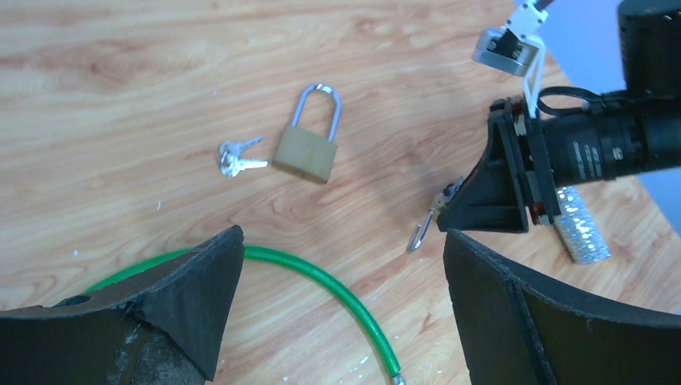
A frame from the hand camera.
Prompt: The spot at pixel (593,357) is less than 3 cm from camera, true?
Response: No

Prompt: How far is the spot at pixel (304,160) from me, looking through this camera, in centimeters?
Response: 33.4 cm

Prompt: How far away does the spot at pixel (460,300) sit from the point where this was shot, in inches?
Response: 5.0 in

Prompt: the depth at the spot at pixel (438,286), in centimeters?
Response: 35.9 cm

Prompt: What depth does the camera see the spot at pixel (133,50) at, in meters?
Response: 0.324 m

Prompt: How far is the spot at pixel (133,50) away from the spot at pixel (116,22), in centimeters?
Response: 3.4 cm

